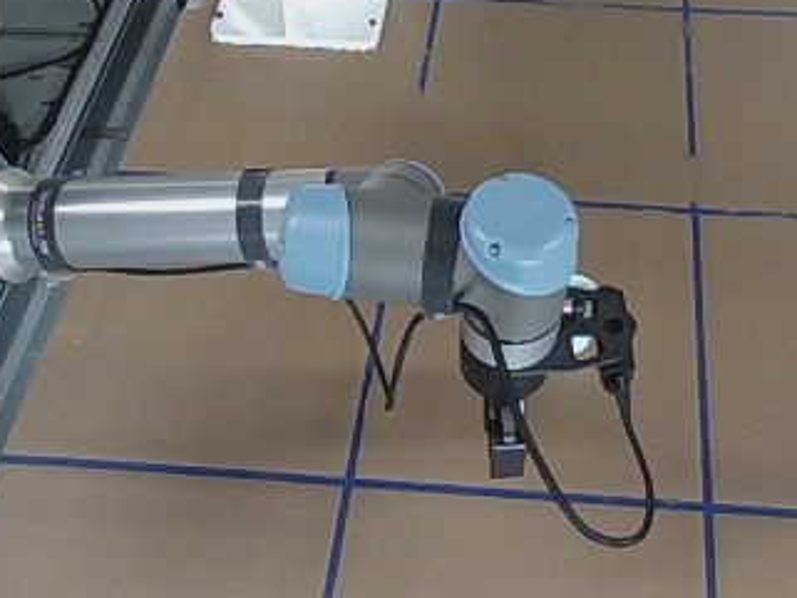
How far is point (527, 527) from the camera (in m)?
0.99
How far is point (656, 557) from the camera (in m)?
0.98
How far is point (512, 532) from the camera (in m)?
0.99
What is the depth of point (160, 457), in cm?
104.0
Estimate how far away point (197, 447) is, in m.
1.05
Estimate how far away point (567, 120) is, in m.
1.33
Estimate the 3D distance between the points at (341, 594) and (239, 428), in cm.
22.9
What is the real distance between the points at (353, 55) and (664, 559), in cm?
85.5
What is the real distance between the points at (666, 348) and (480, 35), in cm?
60.2
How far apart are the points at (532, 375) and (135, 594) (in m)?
0.56
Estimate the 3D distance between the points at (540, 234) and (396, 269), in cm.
9.7
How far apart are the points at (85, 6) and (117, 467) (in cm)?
185.2
